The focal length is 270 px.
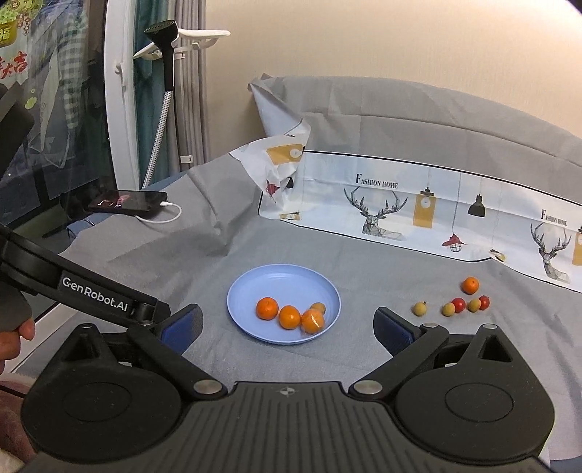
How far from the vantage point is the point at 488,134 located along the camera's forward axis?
1.892 ft

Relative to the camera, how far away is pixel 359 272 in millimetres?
574

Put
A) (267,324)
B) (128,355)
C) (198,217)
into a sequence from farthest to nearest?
(198,217) → (267,324) → (128,355)

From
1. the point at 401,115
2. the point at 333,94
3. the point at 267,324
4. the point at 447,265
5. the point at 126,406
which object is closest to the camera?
the point at 126,406

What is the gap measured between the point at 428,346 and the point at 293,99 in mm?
854

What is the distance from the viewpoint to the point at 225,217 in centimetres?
57.6

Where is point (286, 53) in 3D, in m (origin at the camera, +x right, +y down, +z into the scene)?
(-0.011, -0.713, 0.846)

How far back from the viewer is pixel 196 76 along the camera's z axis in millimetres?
947

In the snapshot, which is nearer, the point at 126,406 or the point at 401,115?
the point at 126,406

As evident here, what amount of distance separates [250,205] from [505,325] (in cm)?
65.2

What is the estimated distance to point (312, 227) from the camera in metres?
0.74

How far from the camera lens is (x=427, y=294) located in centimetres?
50.7

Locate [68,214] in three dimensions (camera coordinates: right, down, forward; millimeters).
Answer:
(-1594, -207, 1487)

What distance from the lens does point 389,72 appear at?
73.1cm

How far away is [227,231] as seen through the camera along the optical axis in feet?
1.94

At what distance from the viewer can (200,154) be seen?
3.693 feet

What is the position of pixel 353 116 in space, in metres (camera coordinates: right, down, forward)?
(0.186, -0.371, 0.725)

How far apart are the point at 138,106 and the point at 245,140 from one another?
49.5cm

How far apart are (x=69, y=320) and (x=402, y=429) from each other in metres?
0.43

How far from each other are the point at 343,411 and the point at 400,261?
616 mm

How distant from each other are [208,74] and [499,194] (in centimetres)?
121.1

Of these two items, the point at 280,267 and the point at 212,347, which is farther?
the point at 280,267

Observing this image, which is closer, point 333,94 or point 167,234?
point 167,234
